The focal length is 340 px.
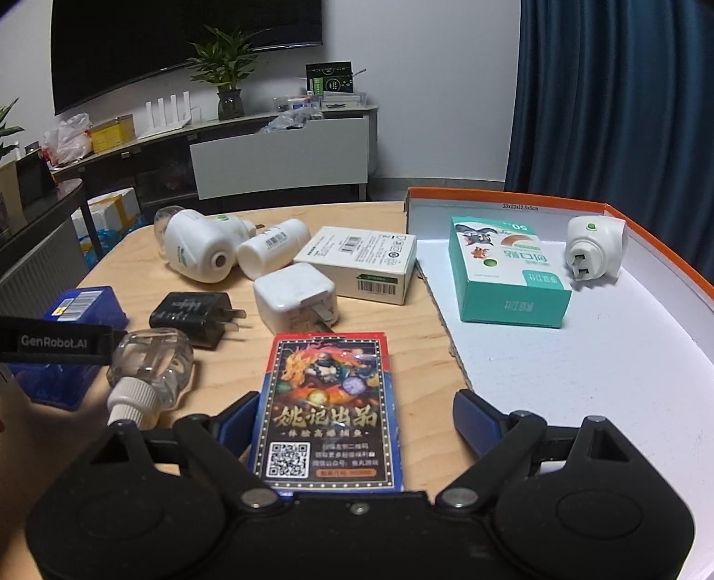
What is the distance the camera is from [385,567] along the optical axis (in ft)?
0.12

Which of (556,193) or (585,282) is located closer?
(585,282)

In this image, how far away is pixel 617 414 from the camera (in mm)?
135

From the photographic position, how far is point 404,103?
131.8 cm

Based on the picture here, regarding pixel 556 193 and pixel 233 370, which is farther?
pixel 556 193

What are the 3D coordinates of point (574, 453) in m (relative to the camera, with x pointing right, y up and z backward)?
(0.052, -0.038, -0.062)

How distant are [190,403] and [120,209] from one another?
3.854 feet

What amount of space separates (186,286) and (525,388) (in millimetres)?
241

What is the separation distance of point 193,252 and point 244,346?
8.5 centimetres

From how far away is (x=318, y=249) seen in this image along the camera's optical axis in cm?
23.5

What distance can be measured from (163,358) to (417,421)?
127 millimetres

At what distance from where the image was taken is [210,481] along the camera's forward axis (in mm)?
60

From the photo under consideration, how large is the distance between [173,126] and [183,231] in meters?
1.28

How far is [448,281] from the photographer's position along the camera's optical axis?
9.58 inches

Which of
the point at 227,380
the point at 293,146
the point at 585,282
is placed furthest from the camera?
the point at 293,146

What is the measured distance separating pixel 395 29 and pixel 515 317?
1437 millimetres

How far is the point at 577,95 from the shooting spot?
0.93 m

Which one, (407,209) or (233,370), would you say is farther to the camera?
(407,209)

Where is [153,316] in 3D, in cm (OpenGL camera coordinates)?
(-12.4, -1.4, -18.3)

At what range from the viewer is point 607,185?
0.91 metres

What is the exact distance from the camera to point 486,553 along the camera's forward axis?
3.8 centimetres

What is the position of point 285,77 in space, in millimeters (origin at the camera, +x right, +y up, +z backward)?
(-297, 899, -1223)

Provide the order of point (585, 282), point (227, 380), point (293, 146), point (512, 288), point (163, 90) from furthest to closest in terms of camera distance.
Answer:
point (163, 90) > point (293, 146) > point (585, 282) > point (512, 288) > point (227, 380)
